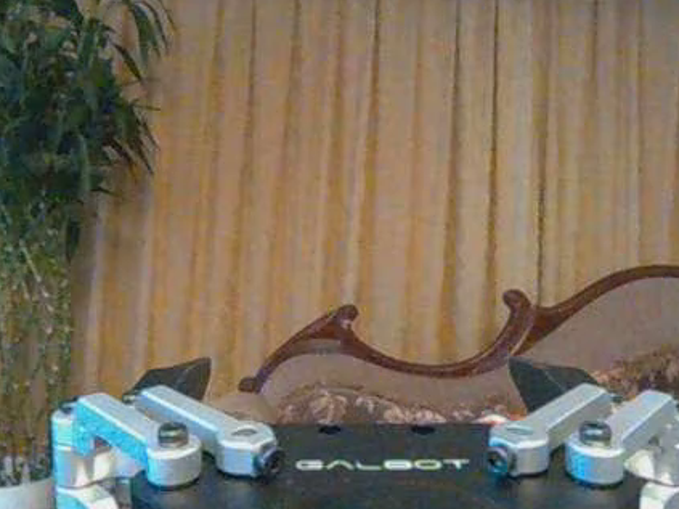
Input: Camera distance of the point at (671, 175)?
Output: 2.672 metres
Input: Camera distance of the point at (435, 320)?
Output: 2.648 metres
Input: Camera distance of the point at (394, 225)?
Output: 2.639 metres
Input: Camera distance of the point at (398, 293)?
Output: 2.637 metres
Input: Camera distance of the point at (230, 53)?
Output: 2.659 metres
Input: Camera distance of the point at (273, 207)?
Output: 2.660 metres
